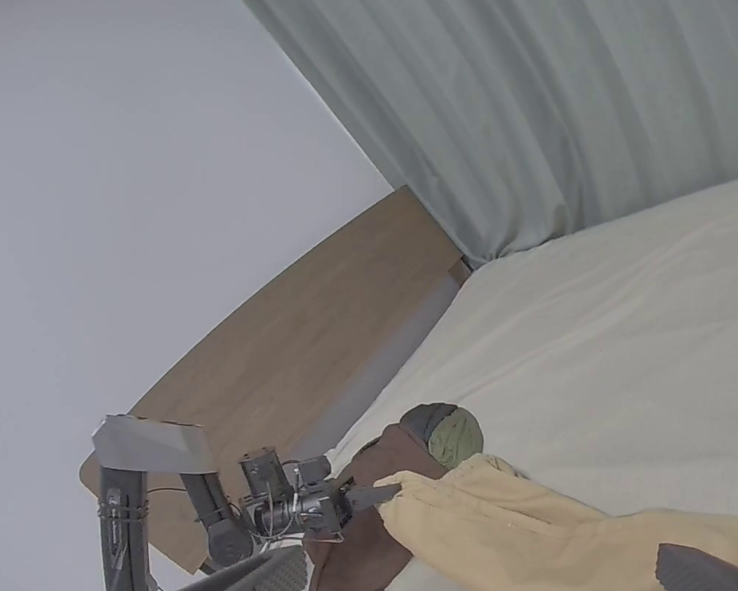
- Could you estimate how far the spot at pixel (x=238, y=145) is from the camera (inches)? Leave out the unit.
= 53.9
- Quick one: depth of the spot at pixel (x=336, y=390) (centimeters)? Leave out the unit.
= 118.4
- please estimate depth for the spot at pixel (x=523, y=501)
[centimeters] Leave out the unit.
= 39.4
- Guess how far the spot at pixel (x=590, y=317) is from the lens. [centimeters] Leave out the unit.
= 72.0
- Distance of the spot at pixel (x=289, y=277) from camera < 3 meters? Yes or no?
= yes
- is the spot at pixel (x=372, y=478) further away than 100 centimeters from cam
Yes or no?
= no
